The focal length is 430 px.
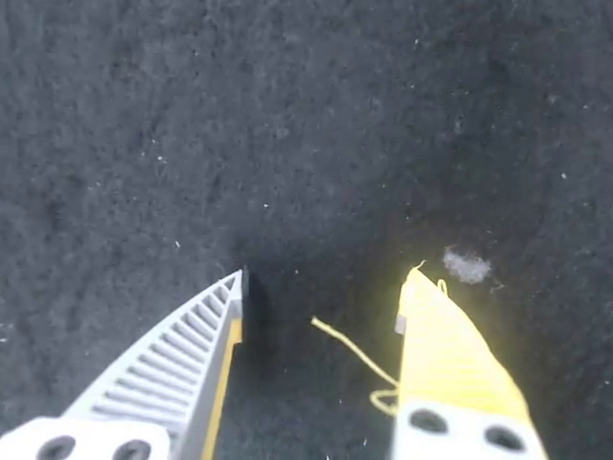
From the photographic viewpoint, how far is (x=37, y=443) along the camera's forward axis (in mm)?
66

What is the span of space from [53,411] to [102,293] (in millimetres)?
34

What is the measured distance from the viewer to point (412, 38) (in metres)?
0.120

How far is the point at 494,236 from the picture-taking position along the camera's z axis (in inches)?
4.88

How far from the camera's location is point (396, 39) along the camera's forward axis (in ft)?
0.394

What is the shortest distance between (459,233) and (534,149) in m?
0.032

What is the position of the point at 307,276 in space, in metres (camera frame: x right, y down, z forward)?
(0.004, 0.015, 0.121)

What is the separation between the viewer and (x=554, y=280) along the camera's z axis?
126 mm

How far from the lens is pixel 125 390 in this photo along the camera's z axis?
0.268ft

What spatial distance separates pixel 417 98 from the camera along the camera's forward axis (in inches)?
4.77

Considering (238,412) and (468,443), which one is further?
(238,412)

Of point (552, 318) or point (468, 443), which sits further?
point (552, 318)

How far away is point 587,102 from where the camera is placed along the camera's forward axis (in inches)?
4.91

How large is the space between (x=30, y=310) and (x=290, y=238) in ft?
0.234

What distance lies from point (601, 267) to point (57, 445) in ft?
0.461

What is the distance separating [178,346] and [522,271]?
0.096 meters

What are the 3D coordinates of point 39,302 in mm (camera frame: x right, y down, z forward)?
(-67, 21, 116)

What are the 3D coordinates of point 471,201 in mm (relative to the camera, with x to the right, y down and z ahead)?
(50, -6, 123)

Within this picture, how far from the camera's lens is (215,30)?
0.381 ft

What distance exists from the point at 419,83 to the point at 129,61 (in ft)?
0.256

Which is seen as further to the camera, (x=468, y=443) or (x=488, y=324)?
(x=488, y=324)
